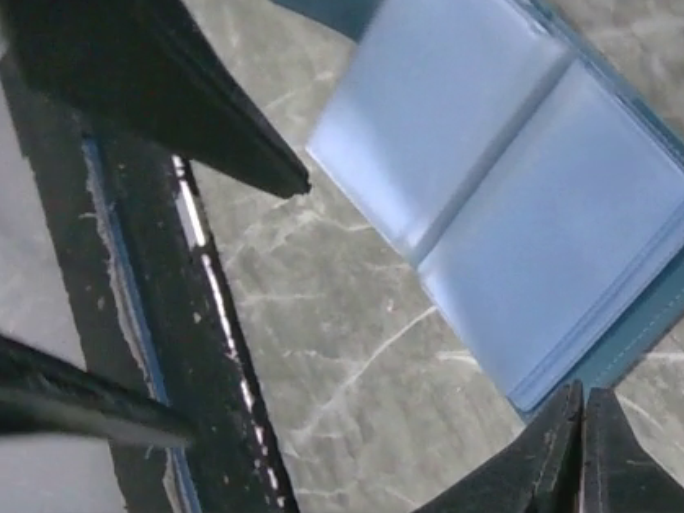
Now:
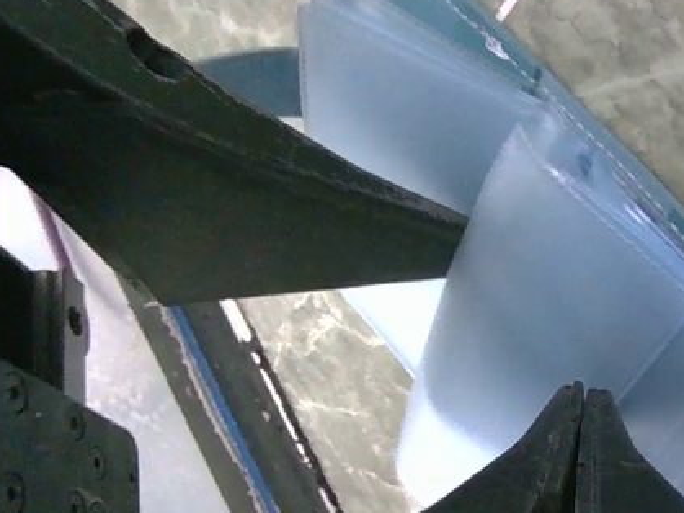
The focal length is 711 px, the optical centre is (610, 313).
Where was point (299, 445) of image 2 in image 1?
[230, 340]
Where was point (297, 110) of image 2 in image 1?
[361, 28]
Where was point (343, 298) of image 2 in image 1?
[335, 189]
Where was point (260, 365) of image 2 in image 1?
[209, 266]
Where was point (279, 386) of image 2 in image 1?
[225, 284]
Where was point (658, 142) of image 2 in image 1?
[629, 69]
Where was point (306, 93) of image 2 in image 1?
[373, 21]
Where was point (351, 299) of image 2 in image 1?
[343, 191]
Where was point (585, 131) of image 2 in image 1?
[580, 62]
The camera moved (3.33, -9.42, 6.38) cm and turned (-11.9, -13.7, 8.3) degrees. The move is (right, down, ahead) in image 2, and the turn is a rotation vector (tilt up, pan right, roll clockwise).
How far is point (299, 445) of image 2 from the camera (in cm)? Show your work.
In image 1: (230, 340)
Lens distortion: small
Without the rotation = (230, 340) rotated by (11.9, 13.7, -8.3) degrees = (422, 234)
Parallax in y = 234 - 445 = -211 px
Pixels from centre = 234 - 313 = -79 px
Depth = (focal length * move down - pixels from centre * move ahead) / parallax = (711 * (-9.42) - (-79) * 6.38) / (-211) = (-6697.62 - (-504.02)) / (-211) = -6193.6 / (-211) = 29.4 cm
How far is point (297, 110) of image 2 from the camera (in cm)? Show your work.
In image 1: (361, 28)
Lens distortion: small
Without the rotation = (361, 28) rotated by (11.9, 13.7, -8.3) degrees = (474, -106)
Parallax in y = -106 - 110 = -216 px
Pixels from centre = -106 - 313 = -419 px
Depth = (focal length * move down - pixels from centre * move ahead) / parallax = (711 * (-9.42) - (-419) * 6.38) / (-216) = (-6697.62 - (-2673.22)) / (-216) = -4024.4 / (-216) = 18.6 cm
